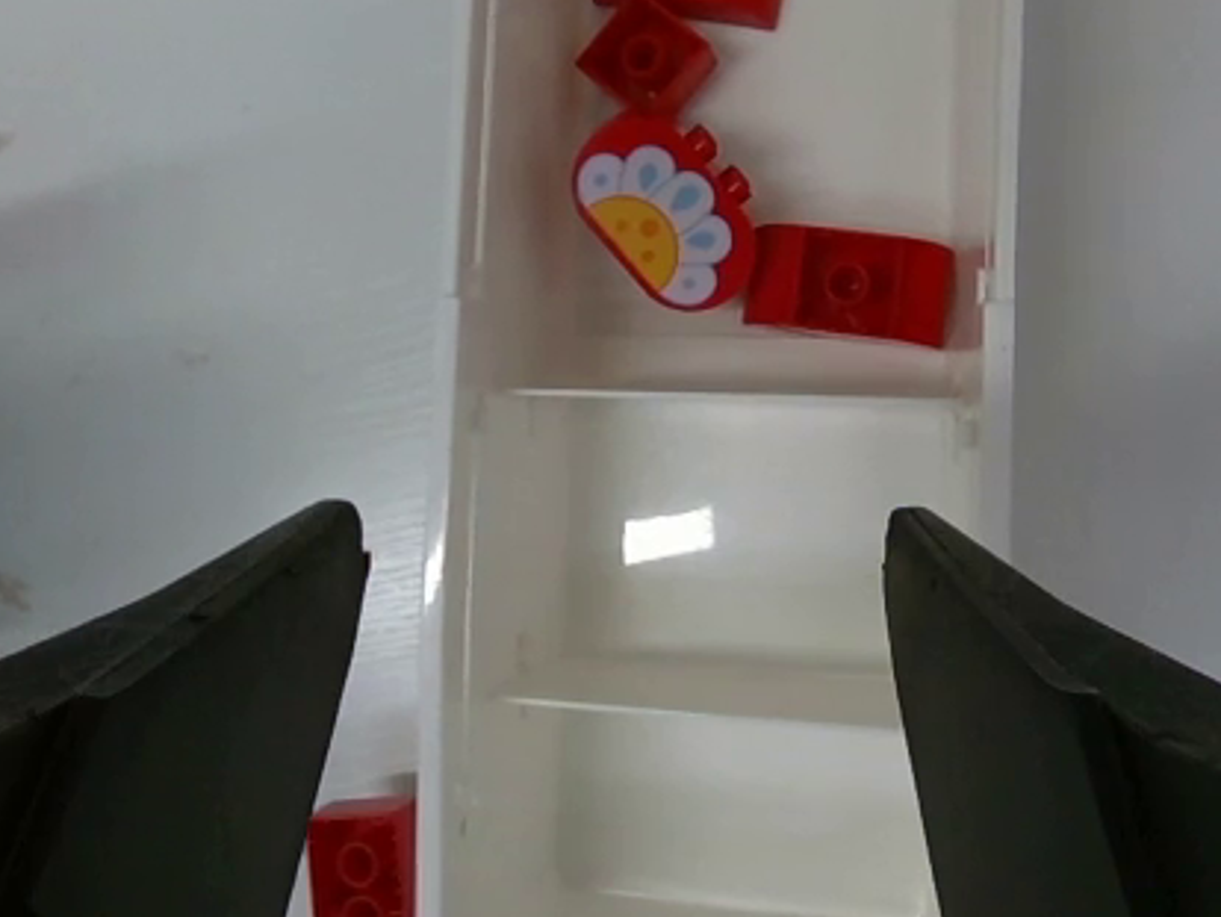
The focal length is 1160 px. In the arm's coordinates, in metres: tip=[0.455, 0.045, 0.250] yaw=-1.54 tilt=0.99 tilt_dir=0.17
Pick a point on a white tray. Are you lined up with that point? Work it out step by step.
White tray: pixel (679, 880)
Spot straight below the gripper: (798, 515)
Gap right in the picture: about -0.040 m
Gap up in the picture: about -0.117 m
Picture right, in the arm's axes = (cos(yaw), sin(yaw)) = (cos(-1.54), sin(-1.54)) = (0.031, -1.000)
Picture up, in the arm's axes = (-sin(yaw), cos(yaw)) = (1.000, 0.031)
Move = gap right * picture right + gap up * picture up = -0.040 * (0.031, -1.000) + (-0.117) * (1.000, 0.031) = (-0.118, 0.036) m
Target = tip + move = (0.455, 0.045) + (-0.118, 0.036) = (0.337, 0.081) m
Length of the move = sqrt((-0.118)^2 + 0.036^2) = 0.123 m
Lined up (within 0.02 m)? 0.123 >= 0.02, so no
